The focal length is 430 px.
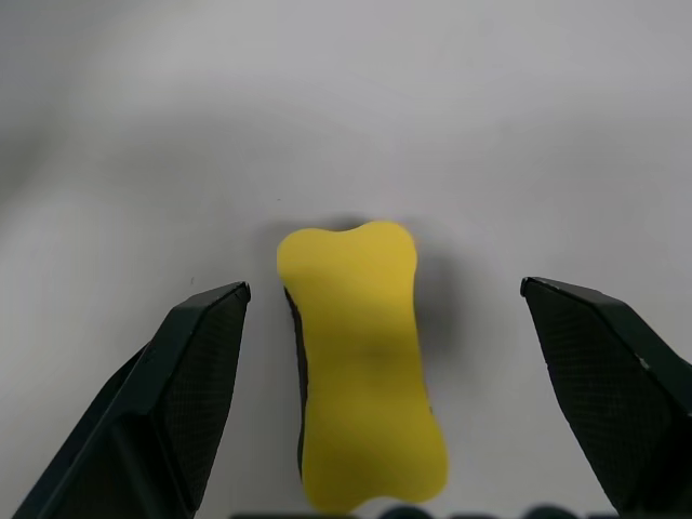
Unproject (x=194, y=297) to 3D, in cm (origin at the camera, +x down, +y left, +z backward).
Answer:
(0.8, 3.0, -8.6)

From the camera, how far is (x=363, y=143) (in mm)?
145

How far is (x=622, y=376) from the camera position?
0.068m

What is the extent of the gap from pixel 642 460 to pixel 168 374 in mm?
73

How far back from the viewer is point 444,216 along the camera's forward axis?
0.138m

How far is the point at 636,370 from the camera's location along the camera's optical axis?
65 mm

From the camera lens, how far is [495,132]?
5.89 inches

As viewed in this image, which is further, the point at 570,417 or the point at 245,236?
the point at 245,236

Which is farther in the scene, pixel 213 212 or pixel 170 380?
pixel 213 212

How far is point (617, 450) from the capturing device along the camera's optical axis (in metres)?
0.070

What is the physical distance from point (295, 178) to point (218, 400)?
3.11 inches

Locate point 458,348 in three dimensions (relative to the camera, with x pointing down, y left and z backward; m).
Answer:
(0.026, -0.034, -0.122)

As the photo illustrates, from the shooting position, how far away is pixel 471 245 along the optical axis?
0.443ft

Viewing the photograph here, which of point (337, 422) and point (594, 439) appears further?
point (337, 422)

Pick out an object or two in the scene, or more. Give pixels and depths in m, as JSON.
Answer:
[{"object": "eraser", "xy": [362, 362], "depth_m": 0.105}]

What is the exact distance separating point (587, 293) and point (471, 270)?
5.0 cm

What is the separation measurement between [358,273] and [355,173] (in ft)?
0.141

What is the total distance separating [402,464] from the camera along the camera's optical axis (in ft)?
0.321
